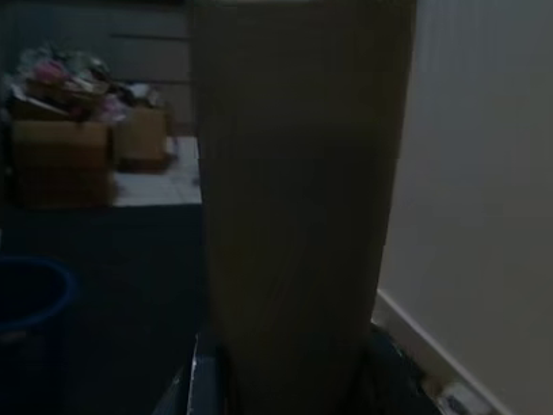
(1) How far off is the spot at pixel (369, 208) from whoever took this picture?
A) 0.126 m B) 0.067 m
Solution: B
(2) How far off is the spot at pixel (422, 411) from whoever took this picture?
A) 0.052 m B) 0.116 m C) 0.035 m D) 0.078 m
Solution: D
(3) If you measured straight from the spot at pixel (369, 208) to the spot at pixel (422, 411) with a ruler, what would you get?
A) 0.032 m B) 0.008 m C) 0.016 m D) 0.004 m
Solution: A
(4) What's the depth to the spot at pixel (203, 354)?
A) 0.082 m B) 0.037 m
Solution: A
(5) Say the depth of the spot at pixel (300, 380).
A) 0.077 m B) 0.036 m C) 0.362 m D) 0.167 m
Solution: A
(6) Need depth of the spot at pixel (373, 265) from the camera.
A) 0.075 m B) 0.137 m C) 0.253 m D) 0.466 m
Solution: A
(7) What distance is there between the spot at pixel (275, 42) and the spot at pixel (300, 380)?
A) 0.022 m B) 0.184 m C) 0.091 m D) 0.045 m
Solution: D
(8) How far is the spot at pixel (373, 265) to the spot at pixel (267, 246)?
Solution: 0.017 m
